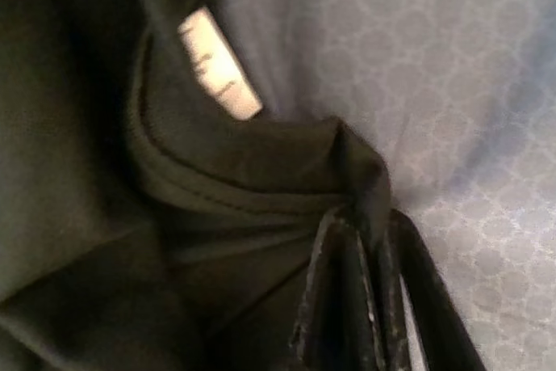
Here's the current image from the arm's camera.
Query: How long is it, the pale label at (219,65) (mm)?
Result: 23 mm
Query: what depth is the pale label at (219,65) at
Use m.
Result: 0.105 m
